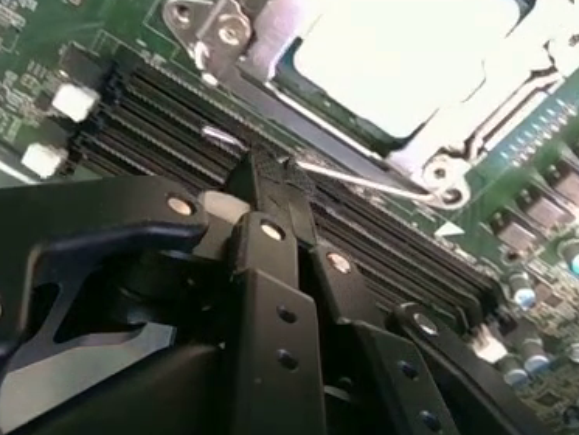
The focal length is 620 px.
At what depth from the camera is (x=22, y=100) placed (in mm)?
167

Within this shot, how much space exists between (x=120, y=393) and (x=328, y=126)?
110mm

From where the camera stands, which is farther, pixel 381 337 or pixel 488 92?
pixel 488 92

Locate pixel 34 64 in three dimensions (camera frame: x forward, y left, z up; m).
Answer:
(0.161, 0.069, 0.042)

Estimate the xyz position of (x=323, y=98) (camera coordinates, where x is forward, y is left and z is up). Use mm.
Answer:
(166, -9, 32)

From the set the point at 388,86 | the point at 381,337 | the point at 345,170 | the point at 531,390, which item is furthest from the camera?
the point at 531,390

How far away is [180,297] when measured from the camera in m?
0.110

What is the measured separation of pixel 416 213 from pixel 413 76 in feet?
0.157

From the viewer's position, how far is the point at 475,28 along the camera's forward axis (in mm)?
152

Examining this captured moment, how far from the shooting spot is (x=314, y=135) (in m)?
0.175

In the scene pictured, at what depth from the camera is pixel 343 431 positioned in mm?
86

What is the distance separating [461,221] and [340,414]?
11.6 centimetres

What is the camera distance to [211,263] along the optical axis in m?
0.111

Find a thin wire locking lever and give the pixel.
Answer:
(367,179)

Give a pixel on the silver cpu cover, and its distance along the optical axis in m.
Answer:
(266,45), 0.153 m

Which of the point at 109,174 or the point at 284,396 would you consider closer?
the point at 284,396

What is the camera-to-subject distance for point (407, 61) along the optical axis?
15.6 centimetres

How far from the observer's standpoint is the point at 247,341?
0.082 metres

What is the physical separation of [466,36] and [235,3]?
56 mm
